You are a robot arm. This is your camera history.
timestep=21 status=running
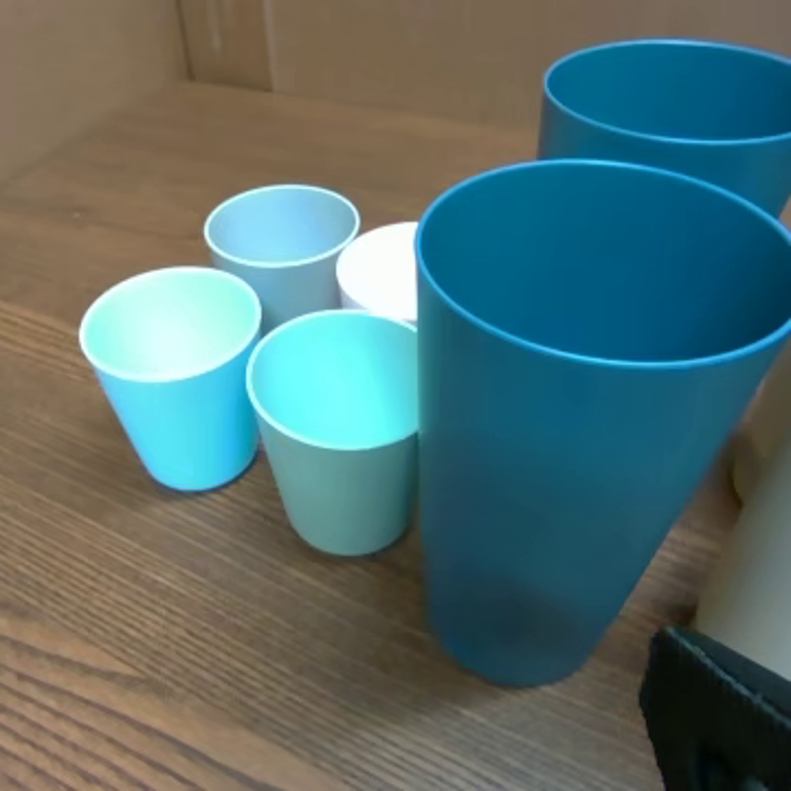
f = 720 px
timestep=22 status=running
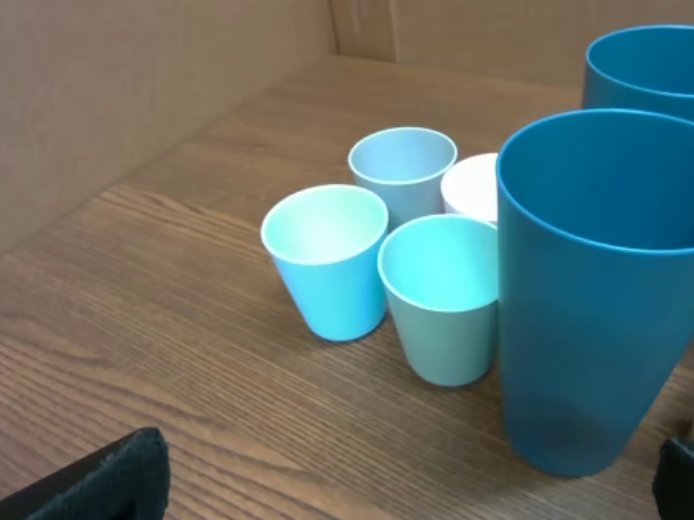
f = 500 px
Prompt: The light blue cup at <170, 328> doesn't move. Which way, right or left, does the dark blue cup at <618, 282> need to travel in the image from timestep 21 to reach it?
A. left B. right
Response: A. left

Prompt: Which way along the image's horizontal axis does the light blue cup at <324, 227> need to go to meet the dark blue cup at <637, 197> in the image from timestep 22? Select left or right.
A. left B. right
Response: B. right

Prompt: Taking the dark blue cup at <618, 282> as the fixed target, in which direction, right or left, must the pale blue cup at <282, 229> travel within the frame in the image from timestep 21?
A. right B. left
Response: A. right

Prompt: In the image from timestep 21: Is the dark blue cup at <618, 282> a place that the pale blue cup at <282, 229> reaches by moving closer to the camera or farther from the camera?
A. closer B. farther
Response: A. closer

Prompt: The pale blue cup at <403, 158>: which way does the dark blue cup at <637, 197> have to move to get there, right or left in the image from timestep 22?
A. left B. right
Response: A. left

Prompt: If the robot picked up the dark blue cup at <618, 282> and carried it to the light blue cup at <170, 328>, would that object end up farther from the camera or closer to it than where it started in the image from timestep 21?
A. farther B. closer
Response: A. farther

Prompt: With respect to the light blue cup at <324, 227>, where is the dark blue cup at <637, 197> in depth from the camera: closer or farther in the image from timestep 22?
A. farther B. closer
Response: B. closer

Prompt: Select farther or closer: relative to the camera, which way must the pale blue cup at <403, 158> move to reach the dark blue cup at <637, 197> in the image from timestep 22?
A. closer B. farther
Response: A. closer

